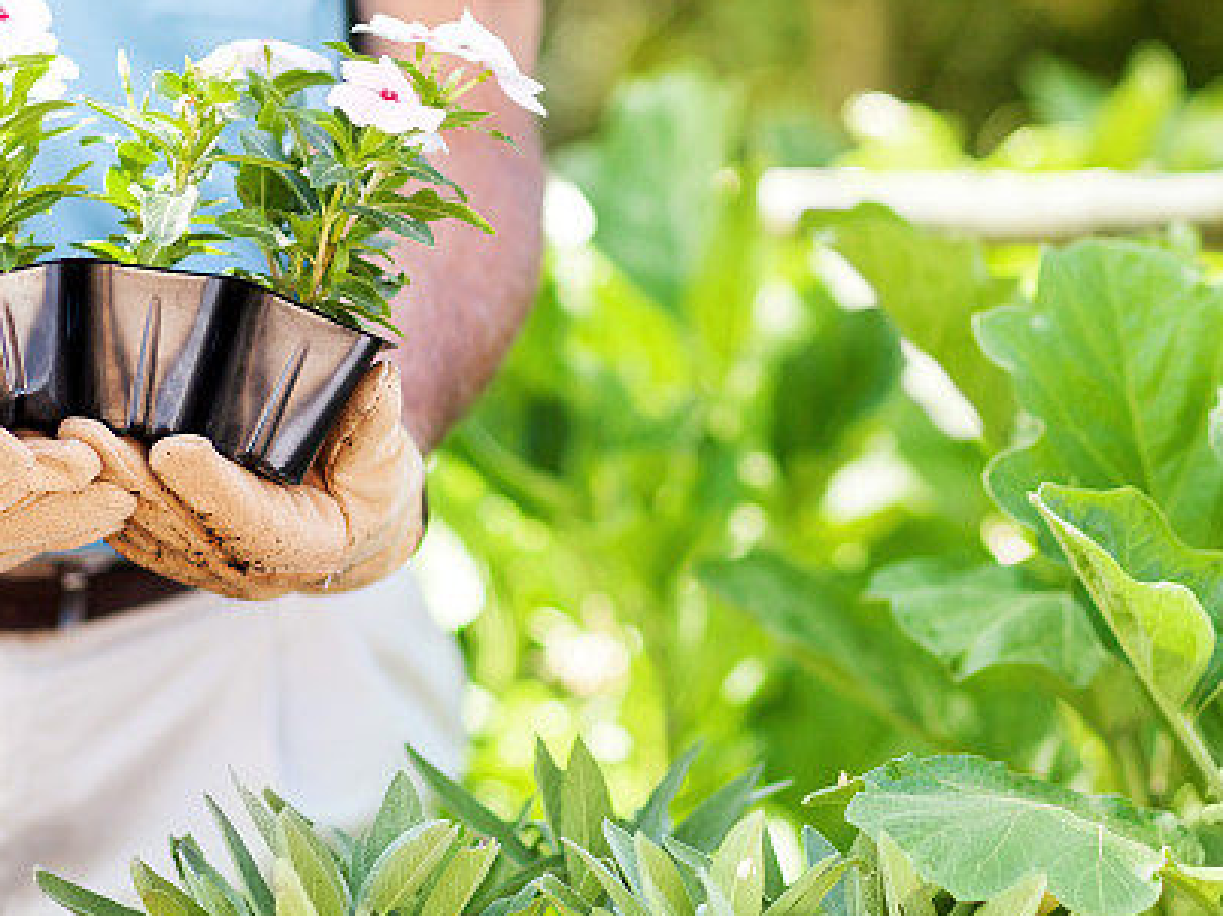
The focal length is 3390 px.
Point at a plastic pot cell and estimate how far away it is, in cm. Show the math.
Location: (283, 383)
Endpoints: (244, 465), (317, 313)
Size in pixels = √((317 − 244)² + (465 − 313)²) = 169 px
Real size ≈ 6.3 cm
Depth = focal length × real size / size in pixels = 3390 × 6.3 / 169 = 126.4 cm
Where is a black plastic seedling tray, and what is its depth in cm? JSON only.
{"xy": [141, 356], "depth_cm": 126.4}
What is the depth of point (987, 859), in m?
1.28
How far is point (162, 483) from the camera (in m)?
1.28
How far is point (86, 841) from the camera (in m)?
1.65
